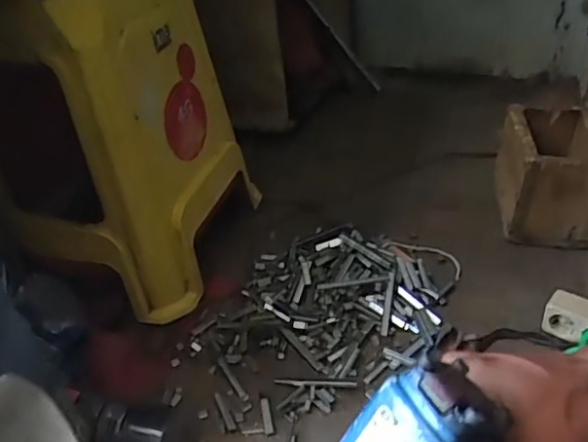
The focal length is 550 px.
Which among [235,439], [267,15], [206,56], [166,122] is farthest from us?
[267,15]

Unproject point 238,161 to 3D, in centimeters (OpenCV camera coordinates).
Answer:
(-9.8, -10.4, 96.0)

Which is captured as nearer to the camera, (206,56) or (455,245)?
(206,56)

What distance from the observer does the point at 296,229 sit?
103.6 cm

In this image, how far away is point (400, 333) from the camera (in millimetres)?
812

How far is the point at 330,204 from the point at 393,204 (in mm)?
125

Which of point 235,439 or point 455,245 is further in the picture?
point 455,245

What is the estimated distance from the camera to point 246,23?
3.104 feet

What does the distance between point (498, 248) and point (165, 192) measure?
1.935 ft

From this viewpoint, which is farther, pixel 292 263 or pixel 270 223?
pixel 270 223

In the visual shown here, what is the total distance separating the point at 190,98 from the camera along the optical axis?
806 mm

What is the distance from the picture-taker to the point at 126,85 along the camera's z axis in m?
0.68

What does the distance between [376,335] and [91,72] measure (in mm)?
523

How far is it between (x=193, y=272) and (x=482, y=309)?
447mm

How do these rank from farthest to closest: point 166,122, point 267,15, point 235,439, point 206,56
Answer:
point 267,15 > point 206,56 > point 166,122 > point 235,439

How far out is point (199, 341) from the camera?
2.688 feet

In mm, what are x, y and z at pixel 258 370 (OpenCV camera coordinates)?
(-50, 209, 774)

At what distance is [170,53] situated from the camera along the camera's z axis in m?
0.75

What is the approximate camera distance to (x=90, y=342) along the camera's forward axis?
2.460 ft

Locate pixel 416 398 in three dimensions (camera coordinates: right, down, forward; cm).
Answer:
(5.5, 8.1, 25.3)

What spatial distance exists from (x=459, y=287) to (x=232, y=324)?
365 millimetres

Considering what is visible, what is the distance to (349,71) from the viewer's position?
129.4 cm

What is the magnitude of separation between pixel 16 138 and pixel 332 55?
726 mm
